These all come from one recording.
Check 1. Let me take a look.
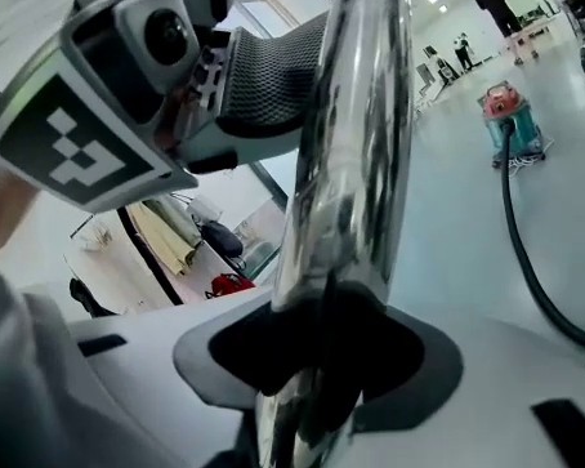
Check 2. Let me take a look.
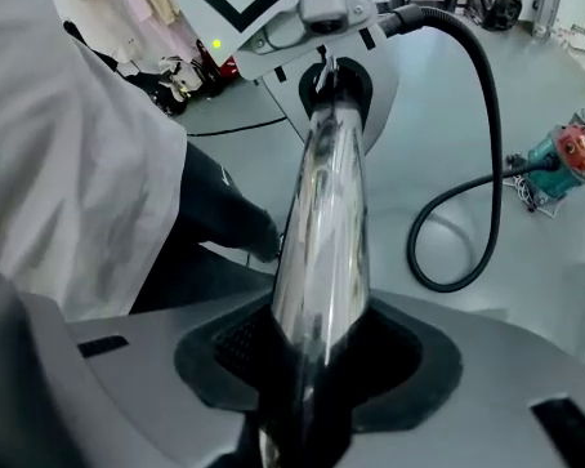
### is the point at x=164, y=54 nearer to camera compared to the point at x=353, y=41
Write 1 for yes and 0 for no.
0

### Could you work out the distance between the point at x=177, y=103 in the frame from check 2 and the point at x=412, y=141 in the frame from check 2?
About 2.02 meters.

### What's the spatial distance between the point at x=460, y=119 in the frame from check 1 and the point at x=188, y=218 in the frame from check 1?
About 3.30 meters.

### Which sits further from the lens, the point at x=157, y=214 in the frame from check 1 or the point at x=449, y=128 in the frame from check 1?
The point at x=449, y=128 in the frame from check 1.

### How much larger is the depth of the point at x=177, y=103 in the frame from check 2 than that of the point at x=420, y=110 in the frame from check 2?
About 0.56 meters.

